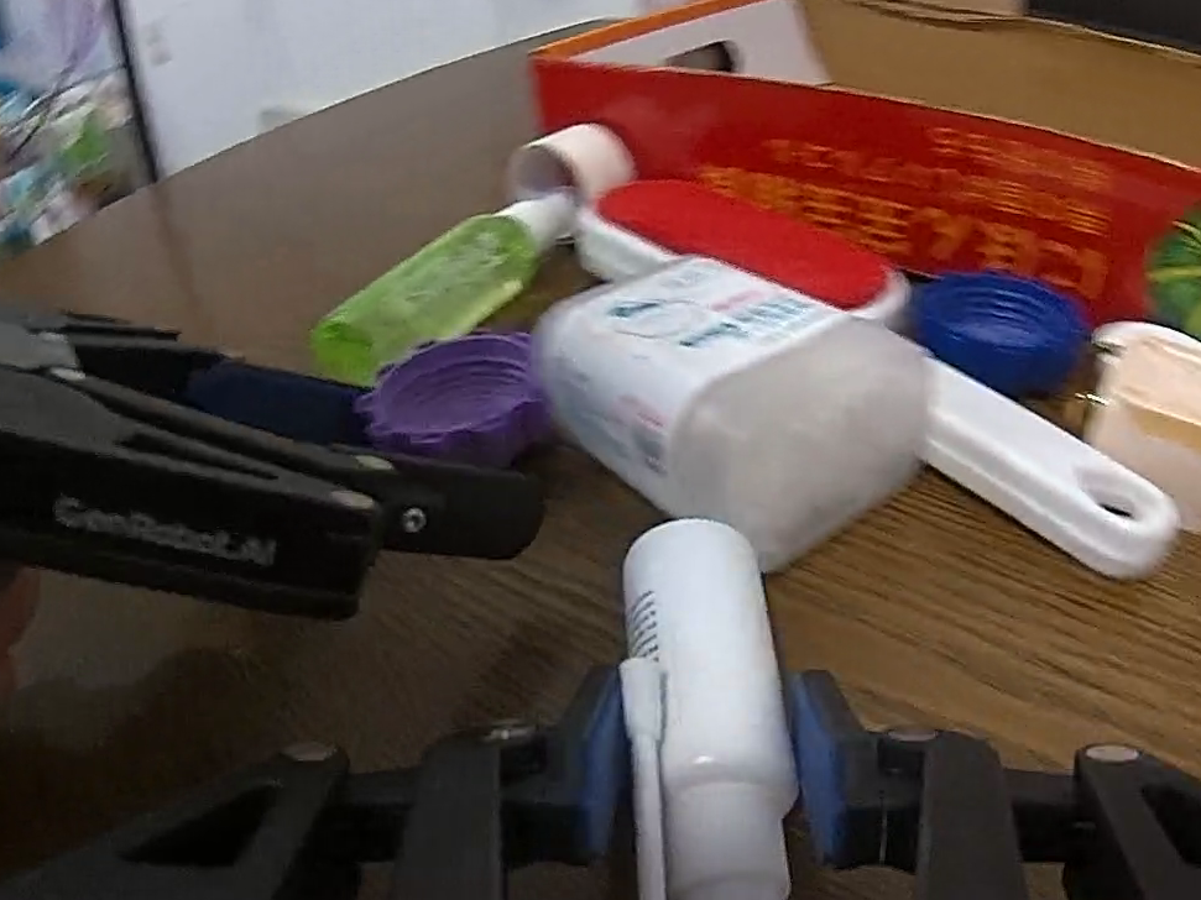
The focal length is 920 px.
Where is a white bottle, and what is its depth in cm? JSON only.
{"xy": [698, 617], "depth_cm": 14.2}
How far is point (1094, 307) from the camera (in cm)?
28.9
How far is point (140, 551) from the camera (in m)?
0.11
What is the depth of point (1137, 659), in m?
0.19
